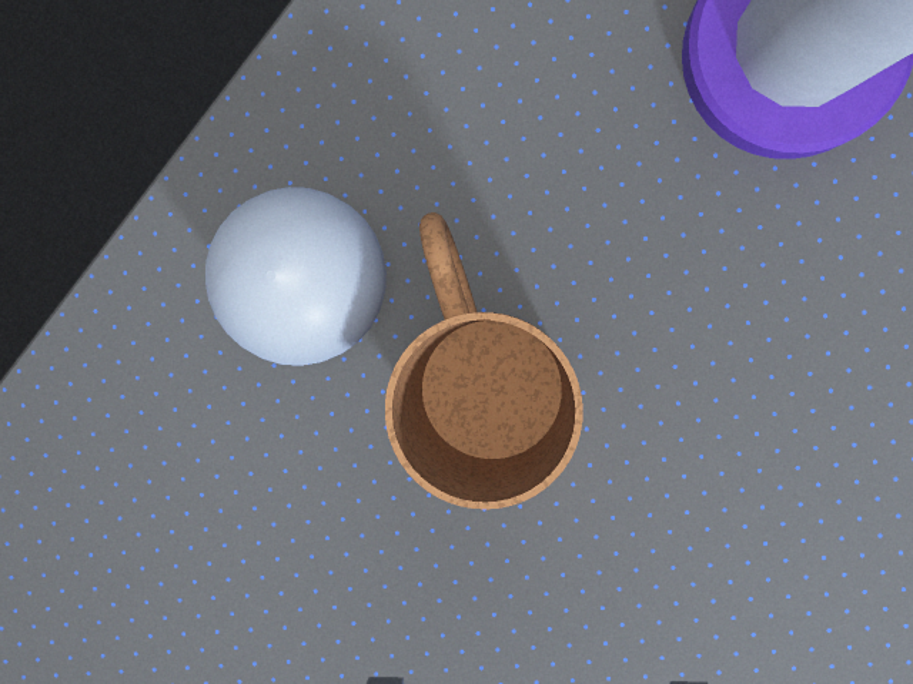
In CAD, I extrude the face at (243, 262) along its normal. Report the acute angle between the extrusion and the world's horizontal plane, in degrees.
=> 69 deg
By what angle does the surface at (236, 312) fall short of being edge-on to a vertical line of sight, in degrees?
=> 53 deg
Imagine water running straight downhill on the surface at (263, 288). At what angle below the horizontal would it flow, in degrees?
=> 9 deg
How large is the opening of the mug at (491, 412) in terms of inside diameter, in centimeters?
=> 6.6 cm
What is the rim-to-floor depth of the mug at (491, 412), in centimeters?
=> 6.8 cm
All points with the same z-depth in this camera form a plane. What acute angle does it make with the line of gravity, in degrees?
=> 84 deg
